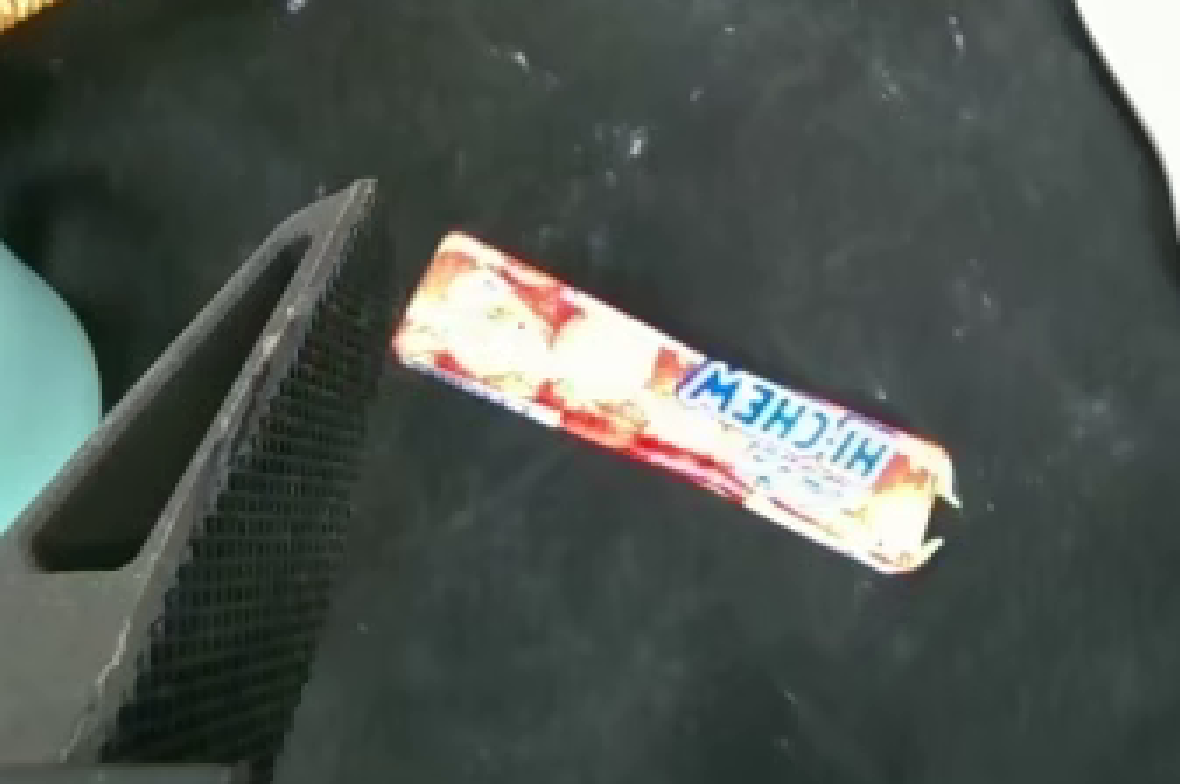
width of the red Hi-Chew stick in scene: 2.6 centimetres
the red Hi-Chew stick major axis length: 12.5 centimetres
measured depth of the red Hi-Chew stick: 24.8 centimetres
